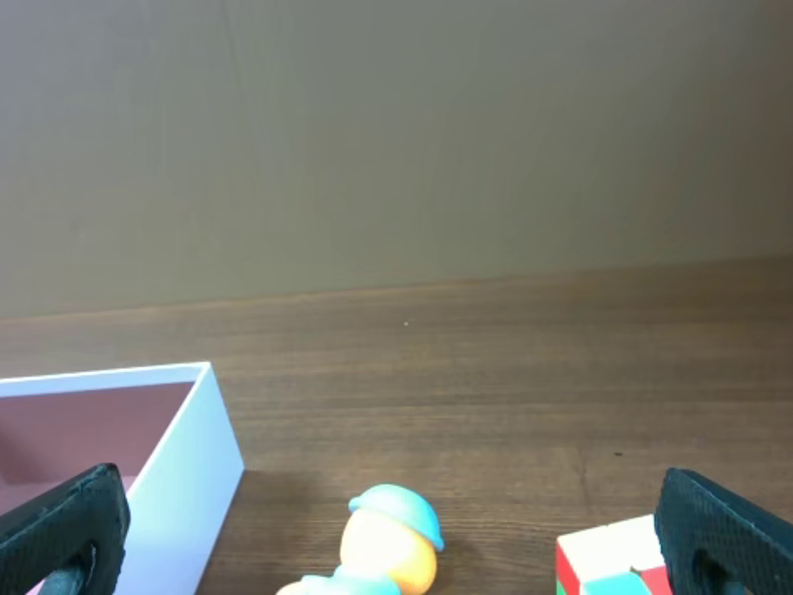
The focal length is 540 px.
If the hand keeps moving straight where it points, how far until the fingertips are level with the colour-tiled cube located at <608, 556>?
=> 3.5 inches
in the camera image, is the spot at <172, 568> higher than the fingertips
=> no
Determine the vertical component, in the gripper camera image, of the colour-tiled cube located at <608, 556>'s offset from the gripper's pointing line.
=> down: 4.9 inches
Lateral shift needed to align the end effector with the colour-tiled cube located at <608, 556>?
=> right: 3.5 inches
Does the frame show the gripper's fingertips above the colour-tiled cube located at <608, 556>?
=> yes
